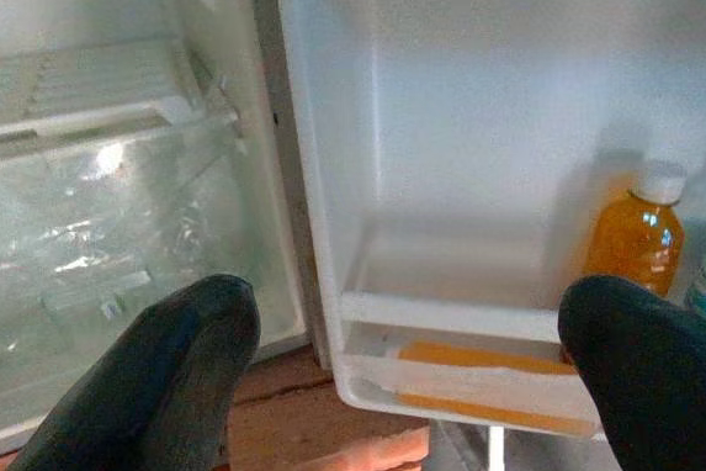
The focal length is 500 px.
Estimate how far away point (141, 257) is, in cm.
53.4
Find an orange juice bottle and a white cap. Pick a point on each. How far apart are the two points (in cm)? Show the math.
Orange juice bottle: pixel (638, 234), depth ~ 33.3 cm
White cap: pixel (661, 183), depth ~ 31.8 cm
Offset across the image ~ 3.3 cm
Depth offset = 33.3 - 31.8 = 1.5 cm
Total distance = sqrt(offset across the image**2 + depth offset**2) = sqrt(3.3**2 + 1.5**2) = 3.6 cm
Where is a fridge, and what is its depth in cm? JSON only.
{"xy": [392, 148], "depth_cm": 37.5}
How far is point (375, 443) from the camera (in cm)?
52.0
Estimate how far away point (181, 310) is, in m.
0.075
